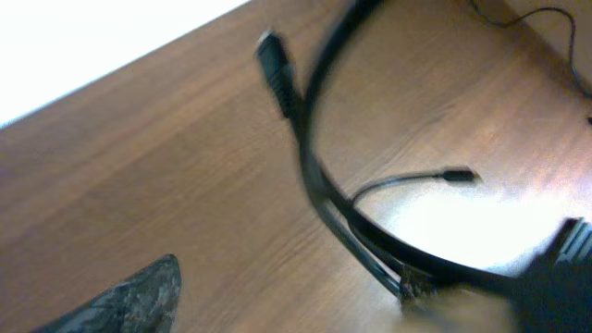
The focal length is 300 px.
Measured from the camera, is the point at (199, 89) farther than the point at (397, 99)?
No.
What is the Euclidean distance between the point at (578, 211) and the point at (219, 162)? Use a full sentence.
The estimated distance from the point at (219, 162) to the point at (578, 211) is 28.1 in.
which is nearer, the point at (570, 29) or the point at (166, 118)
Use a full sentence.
Of the point at (570, 29) and the point at (166, 118), nearest the camera position is the point at (166, 118).
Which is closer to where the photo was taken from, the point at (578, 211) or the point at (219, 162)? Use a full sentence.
The point at (578, 211) and the point at (219, 162) differ in depth, and the closer of them is the point at (219, 162).
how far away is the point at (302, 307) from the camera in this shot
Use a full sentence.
Relative to the camera, the point at (302, 307) sits at a depth of 17.3 in.
